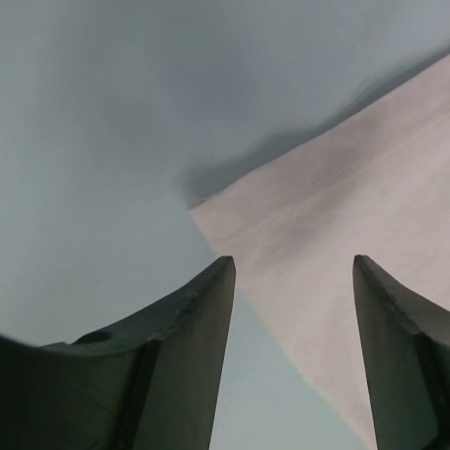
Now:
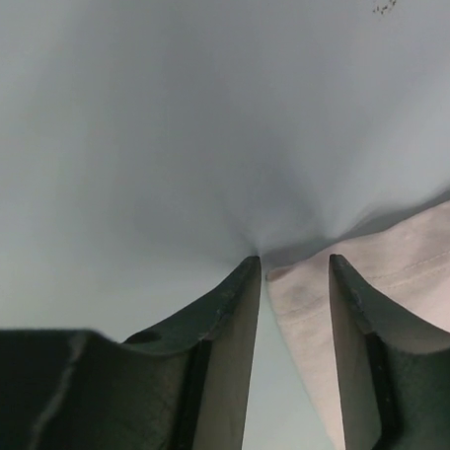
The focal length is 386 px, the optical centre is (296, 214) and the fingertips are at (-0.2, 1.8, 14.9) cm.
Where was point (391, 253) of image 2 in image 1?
[298, 173]
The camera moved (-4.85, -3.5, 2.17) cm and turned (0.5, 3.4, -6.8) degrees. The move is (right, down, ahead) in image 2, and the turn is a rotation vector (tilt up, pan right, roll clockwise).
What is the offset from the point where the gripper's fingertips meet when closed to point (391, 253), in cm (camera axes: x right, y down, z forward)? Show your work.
Match in image 1: (298, 173)
Lens distortion: small
With the camera's turn undone = (298, 173) rotated by (-0.5, -3.4, 6.8) degrees = (280, 176)
Parallax in x = 280 - 391 = -111 px
Pixels from centre = 280 - 296 = -16 px
Depth = (focal length * move right - pixels from centre * move ahead) / parallax = (386 * (-4.85) - (-16) * 2.17) / (-111) = (-1872.1 - (-34.72)) / (-111) = -1837.38 / (-111) = 16.6 cm
Right of the camera = (x - centre x) * depth / focal length = (391 - 296) * 16.6 / 386 = 4.1 cm
Down from the camera = (y - centre y) * depth / focal length = (253 - 214) * 16.6 / 386 = 1.7 cm
Offset = (right, down, depth) - fingertips = (4.1, 1.7, 16.6) - (-0.2, 1.8, 14.9) = (4.3, -0.1, 1.7) cm
Would the fingertips close on that exact spot? maybe
